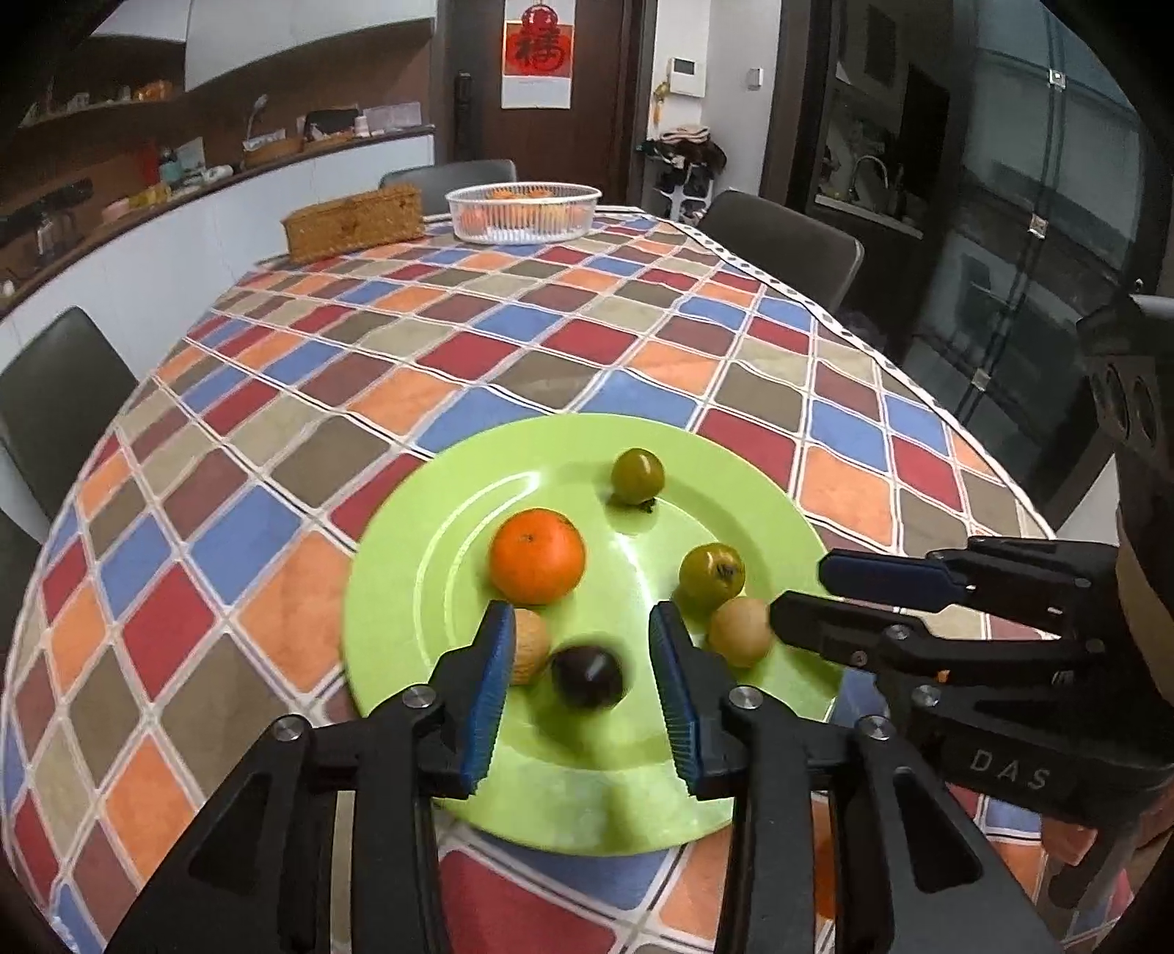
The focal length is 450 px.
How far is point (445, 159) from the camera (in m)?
1.496
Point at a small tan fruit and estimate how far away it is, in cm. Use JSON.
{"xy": [532, 637], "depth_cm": 16.2}
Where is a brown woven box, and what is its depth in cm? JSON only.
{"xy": [381, 216], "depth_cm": 61.4}
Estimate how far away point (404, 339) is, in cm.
37.7
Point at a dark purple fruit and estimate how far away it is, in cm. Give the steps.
Pixel: (588, 674)
Edge pixels: (553, 681), (622, 671)
Size in pixels = sqrt((622 - 553)**2 + (681 - 671)**2) = 70 px
Real size ~ 2.5 cm
Distance from the camera = focal length * real size / size in pixels = 450 * 2.5 / 70 = 16.1 cm
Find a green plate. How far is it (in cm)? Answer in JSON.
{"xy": [572, 783], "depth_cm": 13.3}
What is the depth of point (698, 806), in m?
0.124
